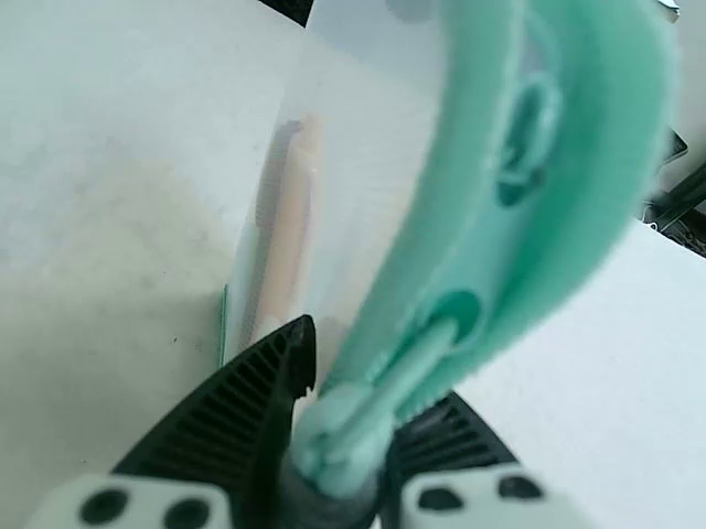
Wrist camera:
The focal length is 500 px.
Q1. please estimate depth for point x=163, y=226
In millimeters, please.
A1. roughly 260 millimeters

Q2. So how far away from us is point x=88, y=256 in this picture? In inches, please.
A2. roughly 9.4 inches

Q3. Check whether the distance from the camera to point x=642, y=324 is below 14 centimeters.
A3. no

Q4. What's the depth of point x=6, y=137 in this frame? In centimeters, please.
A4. roughly 25.2 centimeters

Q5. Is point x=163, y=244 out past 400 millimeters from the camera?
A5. no

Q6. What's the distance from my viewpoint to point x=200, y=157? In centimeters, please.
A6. roughly 29.2 centimeters

